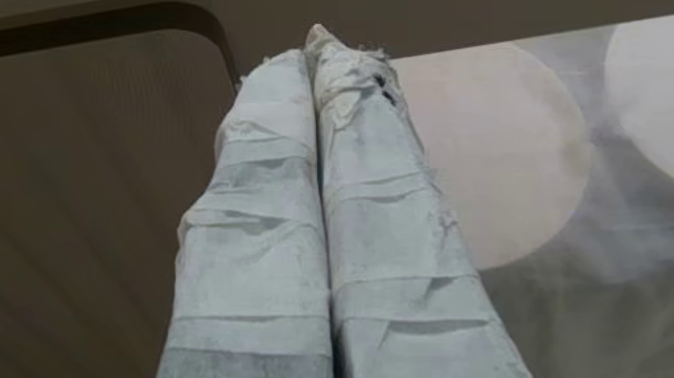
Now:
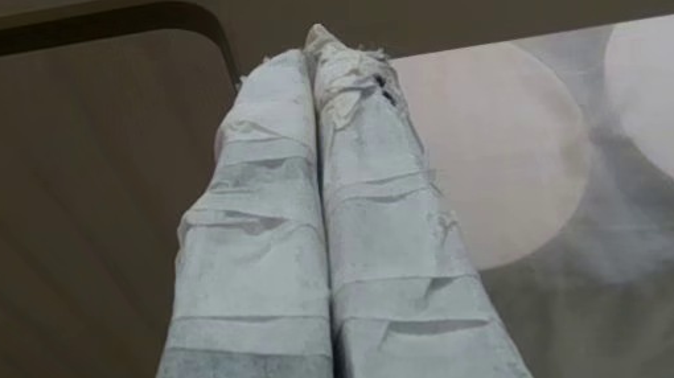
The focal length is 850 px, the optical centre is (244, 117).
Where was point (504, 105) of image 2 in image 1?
[504, 104]
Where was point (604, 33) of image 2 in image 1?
[606, 33]
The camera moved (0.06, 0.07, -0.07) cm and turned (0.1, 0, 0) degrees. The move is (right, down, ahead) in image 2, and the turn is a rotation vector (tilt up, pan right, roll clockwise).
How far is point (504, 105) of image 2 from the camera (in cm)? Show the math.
In image 1: (504, 104)
Lens distortion: small
With the camera's turn undone = (504, 104) rotated by (-0.1, 0, 0) degrees = (504, 105)
Disparity in x = 504 - 504 = 0 px, too small to triangulate
Depth ≈ 74.6 cm
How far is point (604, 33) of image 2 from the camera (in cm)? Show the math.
In image 1: (606, 33)
Lens distortion: small
With the camera's turn undone = (606, 33) rotated by (-0.1, 0, 0) degrees = (606, 34)
Disparity in x = 606 - 604 = 2 px, too small to triangulate
Depth ≈ 76.0 cm
